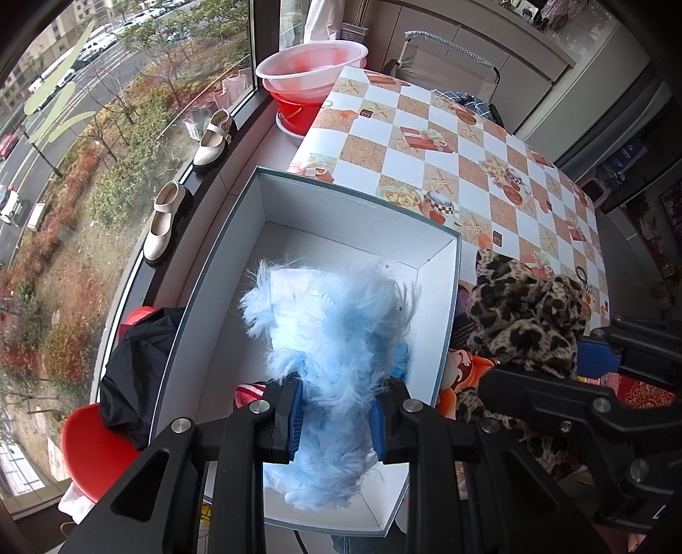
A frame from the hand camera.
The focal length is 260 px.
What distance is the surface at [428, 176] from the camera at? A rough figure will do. Approx. 36 centimetres.
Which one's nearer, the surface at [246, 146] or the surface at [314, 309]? The surface at [314, 309].
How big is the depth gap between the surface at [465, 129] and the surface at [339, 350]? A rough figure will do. Approx. 34 centimetres.
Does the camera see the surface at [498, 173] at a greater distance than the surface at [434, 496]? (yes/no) Yes.
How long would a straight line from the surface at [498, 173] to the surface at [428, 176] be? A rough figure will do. Approx. 18 centimetres.
